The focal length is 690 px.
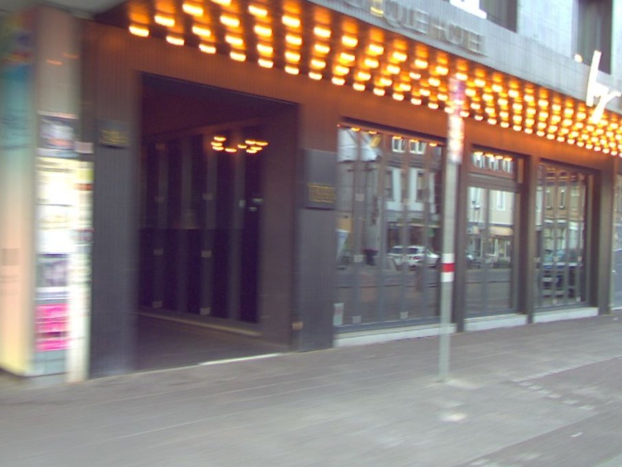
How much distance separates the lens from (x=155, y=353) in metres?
7.91

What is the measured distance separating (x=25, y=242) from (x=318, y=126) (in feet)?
13.3

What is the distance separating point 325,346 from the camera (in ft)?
29.8

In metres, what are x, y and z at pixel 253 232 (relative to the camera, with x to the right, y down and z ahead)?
(-0.82, -0.01, 9.47)

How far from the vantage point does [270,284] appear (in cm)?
905

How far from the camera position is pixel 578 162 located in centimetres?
1491

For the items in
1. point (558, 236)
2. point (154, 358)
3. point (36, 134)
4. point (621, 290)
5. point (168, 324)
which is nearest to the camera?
point (36, 134)

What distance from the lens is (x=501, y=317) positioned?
1236 centimetres

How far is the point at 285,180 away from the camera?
890 centimetres

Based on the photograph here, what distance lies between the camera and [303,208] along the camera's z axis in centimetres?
869

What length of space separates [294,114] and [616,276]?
10.2 metres

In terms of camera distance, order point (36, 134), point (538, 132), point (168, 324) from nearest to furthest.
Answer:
point (36, 134) < point (168, 324) < point (538, 132)

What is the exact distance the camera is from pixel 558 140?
13.8 meters

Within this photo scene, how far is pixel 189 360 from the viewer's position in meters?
7.47

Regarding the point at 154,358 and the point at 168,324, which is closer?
the point at 154,358

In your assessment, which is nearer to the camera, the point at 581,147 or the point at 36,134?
the point at 36,134

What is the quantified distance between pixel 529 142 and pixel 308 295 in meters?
6.25

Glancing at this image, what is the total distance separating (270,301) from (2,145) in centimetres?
395

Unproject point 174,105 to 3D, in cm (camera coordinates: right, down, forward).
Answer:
(-215, -192, 1062)

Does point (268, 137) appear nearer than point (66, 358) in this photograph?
No

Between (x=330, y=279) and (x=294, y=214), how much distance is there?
3.24 feet

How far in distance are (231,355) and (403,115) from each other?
174 inches

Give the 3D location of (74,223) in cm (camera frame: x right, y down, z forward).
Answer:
(-228, -9, 640)
